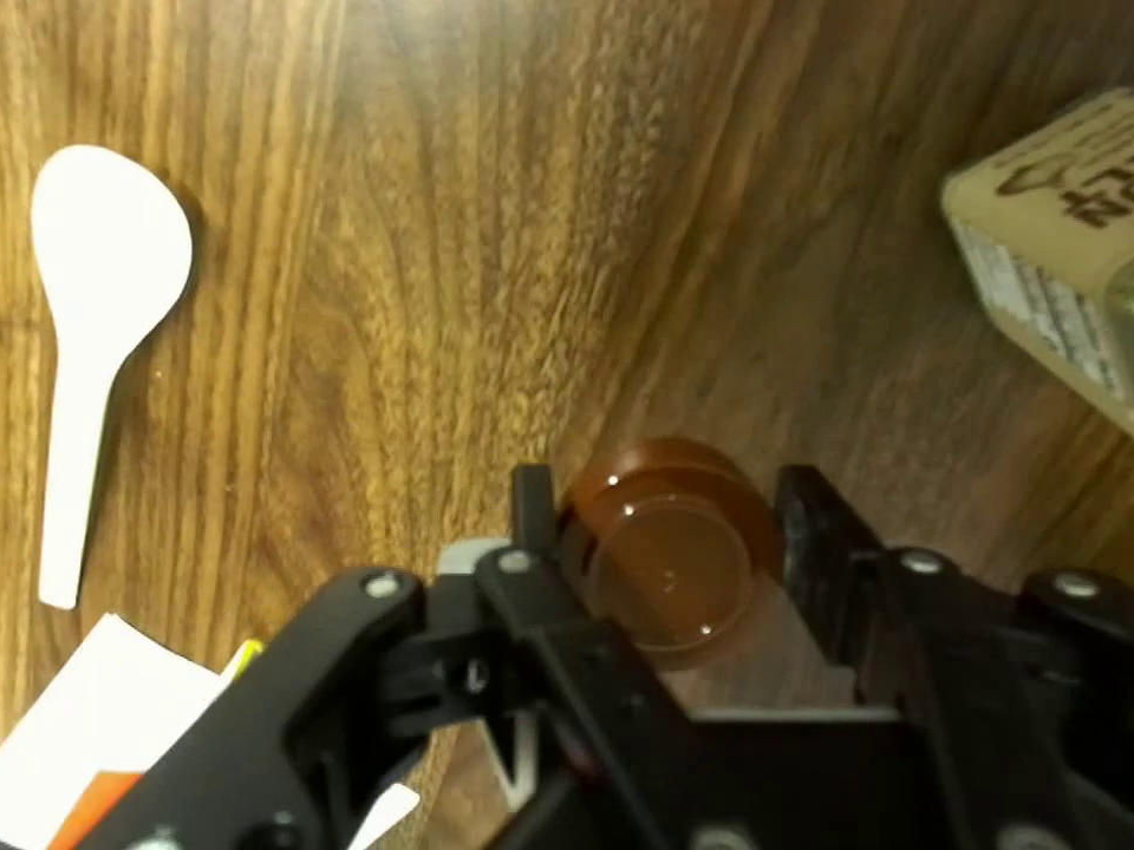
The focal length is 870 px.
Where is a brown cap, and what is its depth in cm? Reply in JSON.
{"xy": [669, 523], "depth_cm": 16.1}
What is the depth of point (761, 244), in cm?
20.6
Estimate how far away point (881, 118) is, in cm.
19.2
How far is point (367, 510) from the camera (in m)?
0.248
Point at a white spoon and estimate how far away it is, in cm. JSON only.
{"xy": [112, 243], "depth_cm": 20.6}
